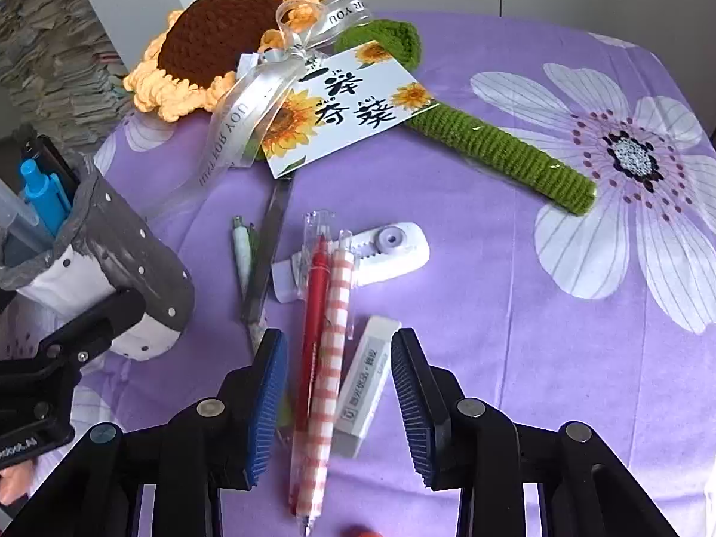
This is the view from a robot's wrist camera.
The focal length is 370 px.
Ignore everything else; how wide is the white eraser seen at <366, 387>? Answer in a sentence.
A grasp on the white eraser seen at <366, 387> requires a jaw opening of about 1.7cm.
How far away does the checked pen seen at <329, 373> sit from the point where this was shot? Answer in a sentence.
Looking through the camera, the checked pen seen at <329, 373> is about 14.5cm away.
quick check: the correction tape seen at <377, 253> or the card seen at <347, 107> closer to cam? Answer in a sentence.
Of the correction tape seen at <377, 253> and the card seen at <347, 107>, nearest the camera position is the correction tape.
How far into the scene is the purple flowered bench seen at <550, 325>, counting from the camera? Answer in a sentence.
From where the picture was taken, the purple flowered bench seen at <550, 325> is about 15.5cm away.
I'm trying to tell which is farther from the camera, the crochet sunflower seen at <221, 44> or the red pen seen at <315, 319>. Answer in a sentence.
In this photo, of the crochet sunflower seen at <221, 44> and the red pen seen at <315, 319>, the more distant one is the crochet sunflower.
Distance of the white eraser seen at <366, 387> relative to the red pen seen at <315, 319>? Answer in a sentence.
The red pen seen at <315, 319> and the white eraser seen at <366, 387> sit about 3.8cm from each other.
